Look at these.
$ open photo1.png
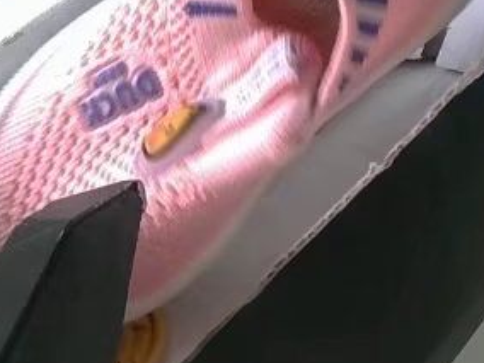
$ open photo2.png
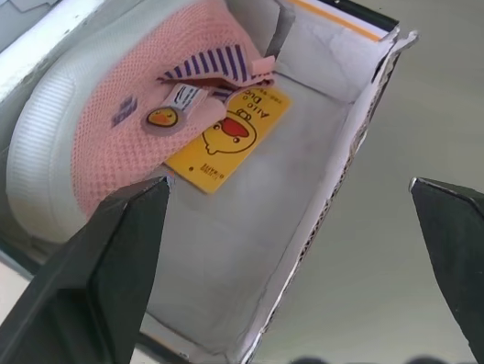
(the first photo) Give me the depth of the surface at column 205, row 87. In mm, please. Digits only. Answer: 173
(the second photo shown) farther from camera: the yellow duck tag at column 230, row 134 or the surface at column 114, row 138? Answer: yellow duck tag at column 230, row 134
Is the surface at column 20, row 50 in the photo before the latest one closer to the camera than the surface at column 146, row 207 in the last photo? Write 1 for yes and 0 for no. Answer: 0
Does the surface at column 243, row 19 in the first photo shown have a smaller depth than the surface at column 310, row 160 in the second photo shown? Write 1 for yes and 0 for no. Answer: 1
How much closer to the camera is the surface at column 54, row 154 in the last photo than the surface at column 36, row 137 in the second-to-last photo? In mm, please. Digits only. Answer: 45
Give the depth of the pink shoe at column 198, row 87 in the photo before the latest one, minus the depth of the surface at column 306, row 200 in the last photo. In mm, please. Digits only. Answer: -32
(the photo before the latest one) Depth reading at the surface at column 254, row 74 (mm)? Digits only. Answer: 164
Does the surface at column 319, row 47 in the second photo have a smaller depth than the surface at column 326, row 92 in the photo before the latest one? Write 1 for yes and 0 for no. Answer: 0
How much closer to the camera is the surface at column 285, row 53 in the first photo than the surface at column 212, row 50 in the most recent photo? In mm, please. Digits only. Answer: 46
